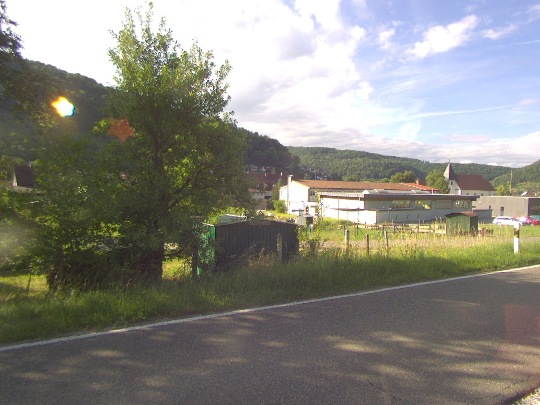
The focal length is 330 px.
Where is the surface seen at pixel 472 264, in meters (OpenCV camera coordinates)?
(4.96, 1.45, 8.08)

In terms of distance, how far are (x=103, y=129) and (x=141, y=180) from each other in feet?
7.07

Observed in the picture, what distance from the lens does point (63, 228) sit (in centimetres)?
617

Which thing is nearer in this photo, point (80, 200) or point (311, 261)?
point (80, 200)

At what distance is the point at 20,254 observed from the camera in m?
6.14

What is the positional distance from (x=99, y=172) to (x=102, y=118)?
1.09m

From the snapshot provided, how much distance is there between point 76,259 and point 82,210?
2.21 m

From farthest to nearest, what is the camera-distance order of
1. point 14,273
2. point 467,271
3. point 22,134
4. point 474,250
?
1. point 14,273
2. point 474,250
3. point 467,271
4. point 22,134

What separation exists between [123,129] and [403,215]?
195ft

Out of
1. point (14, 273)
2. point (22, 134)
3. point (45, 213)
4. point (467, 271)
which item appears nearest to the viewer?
point (22, 134)

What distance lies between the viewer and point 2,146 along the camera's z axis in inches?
208

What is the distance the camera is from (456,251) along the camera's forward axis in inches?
339

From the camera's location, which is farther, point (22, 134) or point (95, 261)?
point (95, 261)

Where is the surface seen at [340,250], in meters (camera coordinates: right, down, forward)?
(1.81, 1.19, 8.53)

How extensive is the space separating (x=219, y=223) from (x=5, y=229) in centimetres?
429

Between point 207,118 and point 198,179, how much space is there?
1988 mm

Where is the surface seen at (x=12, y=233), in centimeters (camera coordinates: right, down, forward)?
(-446, 52, 579)

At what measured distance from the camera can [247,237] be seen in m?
8.86

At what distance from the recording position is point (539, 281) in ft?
21.6

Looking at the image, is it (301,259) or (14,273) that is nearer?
(301,259)

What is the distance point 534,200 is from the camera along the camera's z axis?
7895 cm

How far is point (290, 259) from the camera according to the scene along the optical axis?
759 cm

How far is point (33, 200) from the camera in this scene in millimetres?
5910
